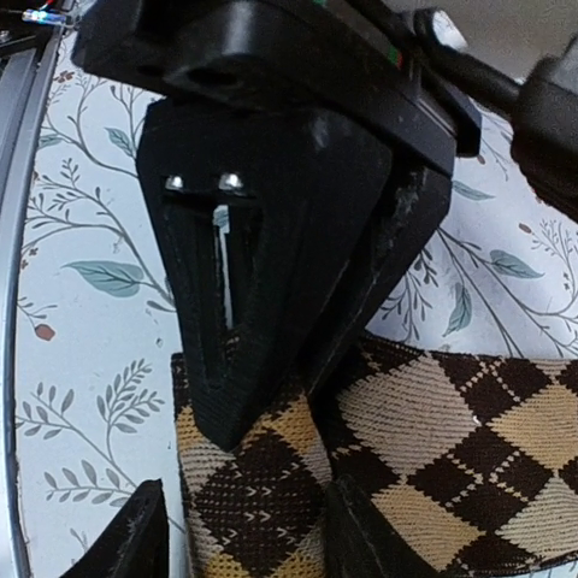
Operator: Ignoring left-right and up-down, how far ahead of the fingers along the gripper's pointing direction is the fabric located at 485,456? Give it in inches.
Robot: 0.4 inches
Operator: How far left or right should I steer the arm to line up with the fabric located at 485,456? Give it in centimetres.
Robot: 7.7 centimetres right
